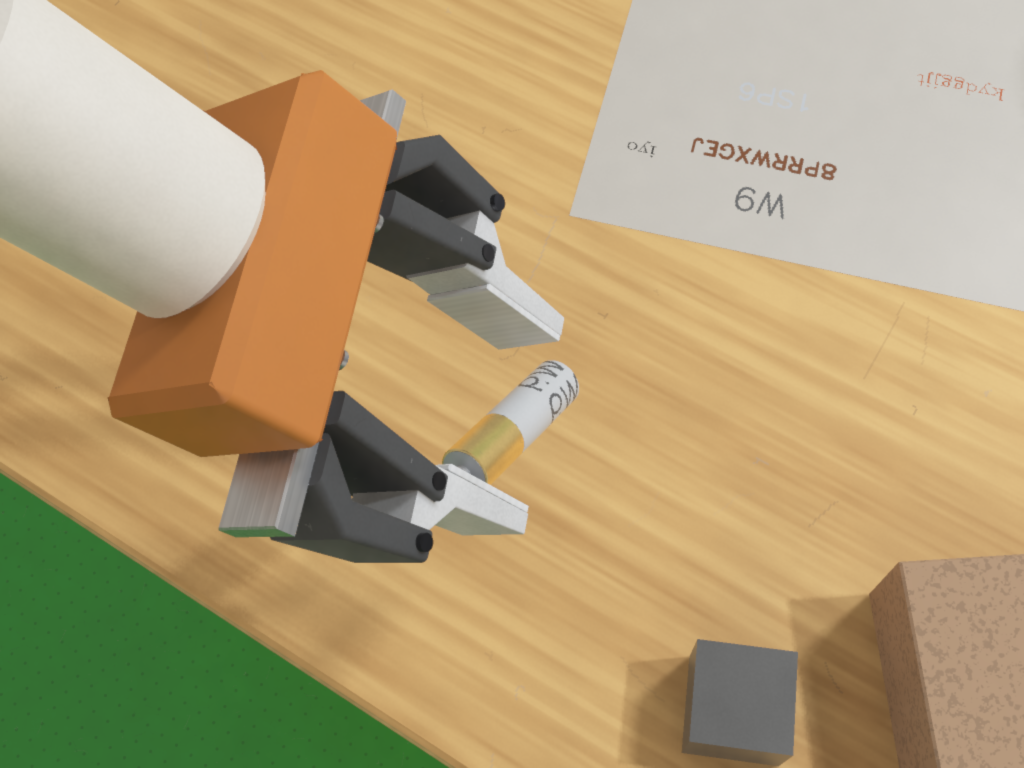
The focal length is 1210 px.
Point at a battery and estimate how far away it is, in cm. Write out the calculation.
Location: (514, 422)
Opposite edges: (496, 405), (531, 443)
Apparent span = √((531 - 496)² + (443 - 405)²) = 52 px
True span ≈ 1.4 cm
Depth = focal length × true span / apparent span = 1210 × 1.4 / 52 = 32.6 cm
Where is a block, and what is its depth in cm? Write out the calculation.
Location: (740, 703)
Opposite edges: (686, 697), (795, 707)
Apparent span = √((795 - 686)² + (707 - 697)²) = 109 px
True span ≈ 3.3 cm
Depth = focal length × true span / apparent span = 1210 × 3.3 / 109 = 36.6 cm
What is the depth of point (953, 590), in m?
0.37
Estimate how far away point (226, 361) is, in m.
0.23
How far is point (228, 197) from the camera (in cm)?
23.6
